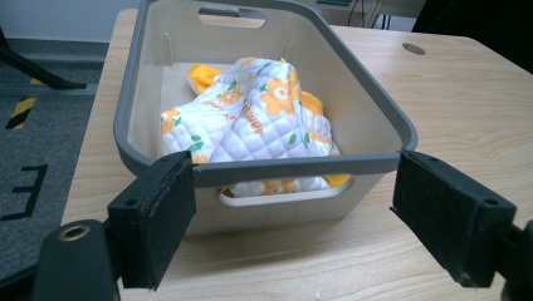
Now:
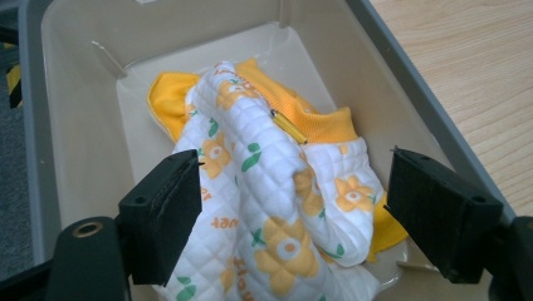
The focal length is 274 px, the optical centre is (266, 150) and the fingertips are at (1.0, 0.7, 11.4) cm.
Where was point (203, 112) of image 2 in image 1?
[225, 81]
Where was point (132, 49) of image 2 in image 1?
[182, 51]
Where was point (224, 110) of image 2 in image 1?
[247, 65]
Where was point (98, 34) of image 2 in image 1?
[170, 30]
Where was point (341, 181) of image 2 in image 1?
[311, 132]
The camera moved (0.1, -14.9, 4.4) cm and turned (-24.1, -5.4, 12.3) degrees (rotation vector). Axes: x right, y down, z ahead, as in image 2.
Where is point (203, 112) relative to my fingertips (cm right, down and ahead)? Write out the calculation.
In image 1: (225, 81)
Lens distortion: small
With the camera's turn undone = (225, 81) rotated by (24.1, 5.4, -12.3) degrees = (214, -52)
Shift in y = -52 - 112 = -164 px
Pixels from centre = -52 - 150 = -202 px
Depth = (focal length * move down - pixels from centre * move ahead) / shift = (274 * (-14.9) - (-202) * 4.4) / (-164) = (-4082.6 - (-888.8)) / (-164) = -3193.8 / (-164) = 19.5 cm
Right of the camera: about -4.6 cm
Down from the camera: about -2.8 cm
Offset = (right, down, depth) - fingertips = (-4.6, -2.8, 19.5) - (1.0, 0.7, 11.4) = (-5.6, -3.5, 8.1) cm
Between the fingers? no
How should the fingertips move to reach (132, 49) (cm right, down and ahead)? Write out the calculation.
In image 1: (182, 51)
Lens distortion: small
With the camera's turn undone = (182, 51) rotated by (24.1, 5.4, -12.3) degrees = (153, -80)
Shift in y = -80 - 49 = -129 px
Pixels from centre = -80 - 150 = -230 px
Depth = (focal length * move down - pixels from centre * move ahead) / shift = (274 * (-14.9) - (-230) * 4.4) / (-129) = (-4082.6 - (-1012)) / (-129) = -3070.6 / (-129) = 23.8 cm
Right of the camera: about -11.8 cm
Down from the camera: about -8.9 cm
Offset = (right, down, depth) - fingertips = (-11.8, -8.9, 23.8) - (1.0, 0.7, 11.4) = (-12.8, -9.6, 12.4) cm
Between the fingers? no
